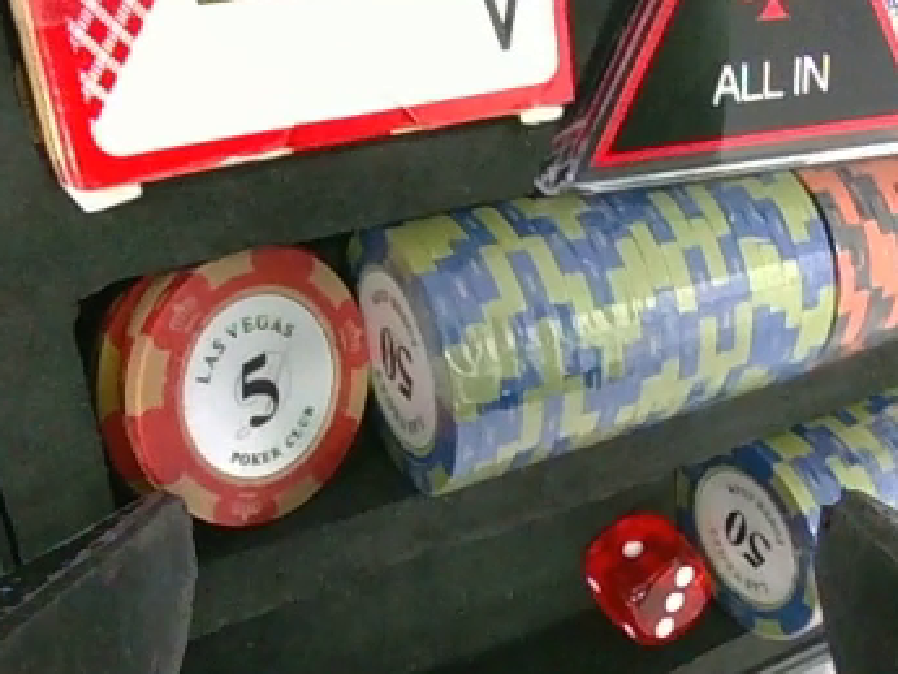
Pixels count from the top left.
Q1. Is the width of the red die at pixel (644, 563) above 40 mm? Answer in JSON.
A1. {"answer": false}

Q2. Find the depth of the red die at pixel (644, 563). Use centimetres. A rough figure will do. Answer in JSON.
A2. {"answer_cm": 21}

